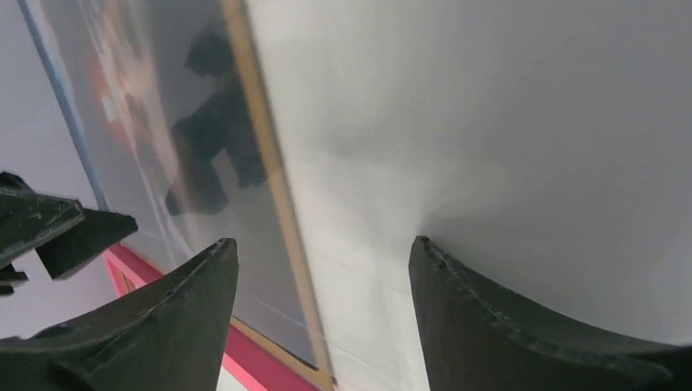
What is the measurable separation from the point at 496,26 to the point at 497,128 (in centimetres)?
2.5

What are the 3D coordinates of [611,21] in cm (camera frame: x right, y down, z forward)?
(5.3, -3.5, 9.0)

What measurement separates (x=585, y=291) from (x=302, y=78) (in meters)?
0.113

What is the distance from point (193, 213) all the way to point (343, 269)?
0.144 metres

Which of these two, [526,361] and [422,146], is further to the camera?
[422,146]

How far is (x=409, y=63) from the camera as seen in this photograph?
4.96 inches

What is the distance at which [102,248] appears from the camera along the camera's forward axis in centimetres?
34.5

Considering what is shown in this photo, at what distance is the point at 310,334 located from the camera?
234 millimetres

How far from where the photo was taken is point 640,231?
10.2 cm

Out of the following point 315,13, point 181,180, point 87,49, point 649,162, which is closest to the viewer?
point 649,162

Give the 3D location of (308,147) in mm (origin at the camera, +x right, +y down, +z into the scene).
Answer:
(-15, -20, 174)

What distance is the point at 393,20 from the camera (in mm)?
124

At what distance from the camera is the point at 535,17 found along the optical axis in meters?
0.099

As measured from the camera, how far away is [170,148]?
276 millimetres

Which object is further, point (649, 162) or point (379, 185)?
point (379, 185)

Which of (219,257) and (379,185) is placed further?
(379,185)

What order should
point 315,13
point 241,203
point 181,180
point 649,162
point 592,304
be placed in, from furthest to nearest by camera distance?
1. point 181,180
2. point 241,203
3. point 315,13
4. point 592,304
5. point 649,162

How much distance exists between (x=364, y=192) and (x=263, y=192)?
0.070m

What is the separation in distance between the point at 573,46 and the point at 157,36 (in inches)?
8.23

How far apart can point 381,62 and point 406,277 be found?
0.254ft

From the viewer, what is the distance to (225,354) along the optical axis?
0.307 metres

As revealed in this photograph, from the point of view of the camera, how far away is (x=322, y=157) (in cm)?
17.0

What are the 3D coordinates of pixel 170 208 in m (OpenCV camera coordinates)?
(-0.131, 0.009, 0.322)
